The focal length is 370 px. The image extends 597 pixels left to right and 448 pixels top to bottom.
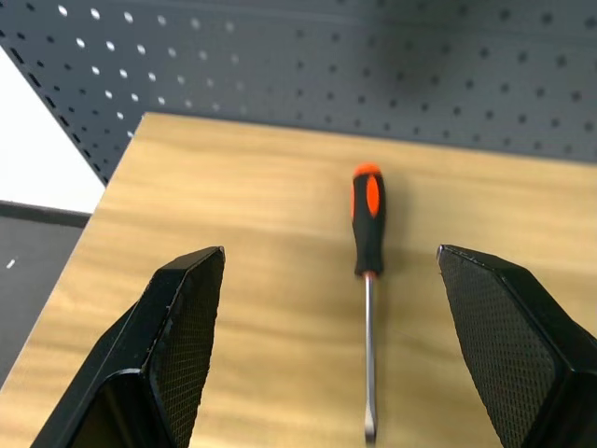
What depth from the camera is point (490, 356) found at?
0.077m

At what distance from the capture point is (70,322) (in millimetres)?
231

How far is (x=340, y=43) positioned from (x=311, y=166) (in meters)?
0.092

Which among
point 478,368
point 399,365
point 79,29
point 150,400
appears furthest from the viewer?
point 79,29

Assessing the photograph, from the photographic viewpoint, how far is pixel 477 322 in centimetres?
8.3

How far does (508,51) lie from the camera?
249mm

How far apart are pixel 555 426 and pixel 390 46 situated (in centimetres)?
25.9

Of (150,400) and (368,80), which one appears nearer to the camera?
(150,400)

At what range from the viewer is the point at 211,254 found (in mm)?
91

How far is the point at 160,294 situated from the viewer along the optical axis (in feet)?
0.231

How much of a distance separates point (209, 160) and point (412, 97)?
0.170 metres

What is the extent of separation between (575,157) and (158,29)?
36.1 centimetres

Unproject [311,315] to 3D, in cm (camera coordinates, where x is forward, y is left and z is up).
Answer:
(23.0, -0.9, -5.7)

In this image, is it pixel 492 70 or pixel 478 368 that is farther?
pixel 492 70

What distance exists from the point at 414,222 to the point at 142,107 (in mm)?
277

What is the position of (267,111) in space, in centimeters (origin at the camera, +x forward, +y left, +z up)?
(33.0, 2.7, 10.2)

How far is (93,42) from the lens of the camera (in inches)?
12.21

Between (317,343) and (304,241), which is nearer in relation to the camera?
(317,343)

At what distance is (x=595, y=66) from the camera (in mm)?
247

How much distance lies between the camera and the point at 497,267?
7.8cm

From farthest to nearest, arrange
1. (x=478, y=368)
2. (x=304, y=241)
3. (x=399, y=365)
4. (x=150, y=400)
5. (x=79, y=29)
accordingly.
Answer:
(x=79, y=29)
(x=304, y=241)
(x=399, y=365)
(x=478, y=368)
(x=150, y=400)

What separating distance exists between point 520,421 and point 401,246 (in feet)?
0.625

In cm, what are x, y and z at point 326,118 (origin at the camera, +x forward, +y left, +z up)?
(32.5, -2.6, 9.5)
